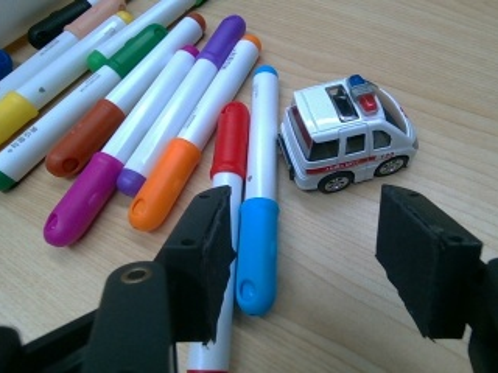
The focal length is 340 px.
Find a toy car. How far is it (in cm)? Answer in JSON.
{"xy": [347, 132], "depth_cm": 14.0}
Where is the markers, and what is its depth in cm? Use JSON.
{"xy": [140, 117], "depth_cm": 18.0}
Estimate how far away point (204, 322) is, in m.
0.074
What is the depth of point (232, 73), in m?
0.194
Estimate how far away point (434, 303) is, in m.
0.072
